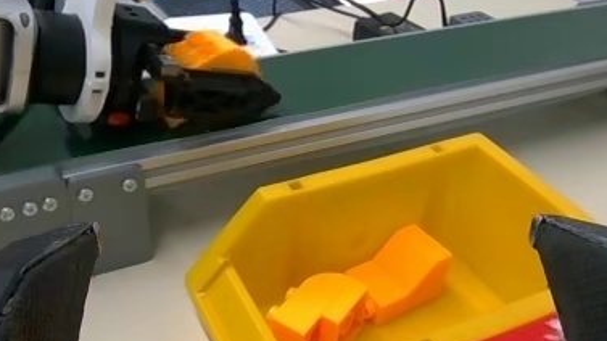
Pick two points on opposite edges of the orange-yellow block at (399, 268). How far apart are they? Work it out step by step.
Real size ~ 3.7 cm
Edges: (387, 243), (418, 305)
Size in the image = sqrt((418 - 387)**2 + (305 - 243)**2) = 69 px
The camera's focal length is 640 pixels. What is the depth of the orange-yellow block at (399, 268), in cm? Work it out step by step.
Distance from the camera = focal length * real size / size in the image = 640 * 3.7 / 69 = 34.3 cm
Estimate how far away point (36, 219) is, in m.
0.33
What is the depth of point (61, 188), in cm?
33.0
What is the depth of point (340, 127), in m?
0.39
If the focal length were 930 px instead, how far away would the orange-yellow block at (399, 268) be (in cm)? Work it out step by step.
Distance from the camera = focal length * real size / size in the image = 930 * 3.7 / 69 = 49.9 cm
